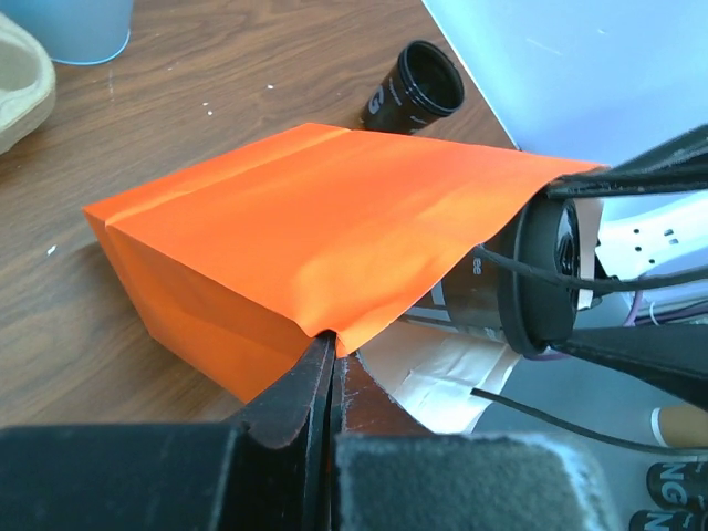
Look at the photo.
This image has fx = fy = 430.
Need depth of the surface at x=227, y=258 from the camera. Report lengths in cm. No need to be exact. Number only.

19

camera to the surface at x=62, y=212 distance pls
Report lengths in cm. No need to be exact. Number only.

33

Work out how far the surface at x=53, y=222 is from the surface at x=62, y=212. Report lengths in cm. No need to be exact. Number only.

1

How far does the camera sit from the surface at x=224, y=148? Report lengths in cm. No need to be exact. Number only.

43

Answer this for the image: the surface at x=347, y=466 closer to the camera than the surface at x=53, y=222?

yes

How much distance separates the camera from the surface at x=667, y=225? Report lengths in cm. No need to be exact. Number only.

42

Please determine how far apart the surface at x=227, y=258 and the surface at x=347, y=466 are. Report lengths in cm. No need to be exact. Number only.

16

